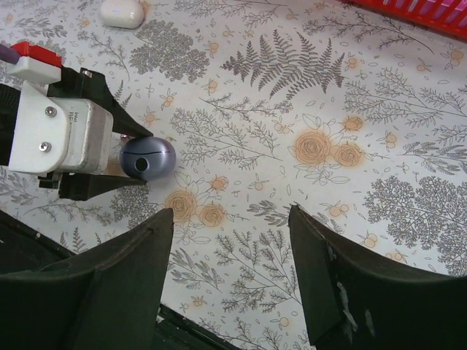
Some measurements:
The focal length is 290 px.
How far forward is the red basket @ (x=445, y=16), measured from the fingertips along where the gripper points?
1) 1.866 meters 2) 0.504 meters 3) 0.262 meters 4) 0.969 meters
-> 3
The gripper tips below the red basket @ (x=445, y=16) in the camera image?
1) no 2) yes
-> 2
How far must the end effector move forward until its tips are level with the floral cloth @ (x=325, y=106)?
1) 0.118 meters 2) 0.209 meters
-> 2
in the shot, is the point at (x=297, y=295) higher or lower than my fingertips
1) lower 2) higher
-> 1
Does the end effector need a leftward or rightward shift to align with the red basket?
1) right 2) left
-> 1
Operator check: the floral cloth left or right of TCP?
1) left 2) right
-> 2
